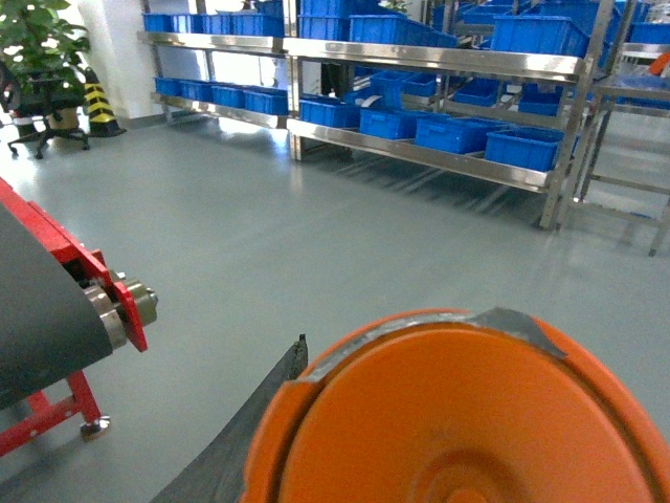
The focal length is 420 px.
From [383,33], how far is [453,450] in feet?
8.92

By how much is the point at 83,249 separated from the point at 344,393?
0.61m

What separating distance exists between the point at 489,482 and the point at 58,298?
1.775 ft

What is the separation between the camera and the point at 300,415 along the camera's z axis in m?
0.09

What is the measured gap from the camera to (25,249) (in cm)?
56.2

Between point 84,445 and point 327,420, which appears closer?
point 327,420

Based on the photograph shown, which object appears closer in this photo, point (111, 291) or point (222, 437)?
point (222, 437)

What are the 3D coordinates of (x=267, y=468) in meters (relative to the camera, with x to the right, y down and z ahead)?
(-0.014, 0.039, 0.079)

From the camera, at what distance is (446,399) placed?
0.286 feet

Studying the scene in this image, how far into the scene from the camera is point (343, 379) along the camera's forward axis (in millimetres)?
89

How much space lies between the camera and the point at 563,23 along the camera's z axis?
188.9cm

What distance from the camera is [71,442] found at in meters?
1.23

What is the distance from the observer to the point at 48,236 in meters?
0.61

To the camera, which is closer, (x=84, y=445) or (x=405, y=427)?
(x=405, y=427)

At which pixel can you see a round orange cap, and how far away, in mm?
(471, 419), 86 mm

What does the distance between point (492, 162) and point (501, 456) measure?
8.047 feet

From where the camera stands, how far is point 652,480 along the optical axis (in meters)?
0.07

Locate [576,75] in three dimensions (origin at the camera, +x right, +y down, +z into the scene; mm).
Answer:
(1117, -886, 2007)
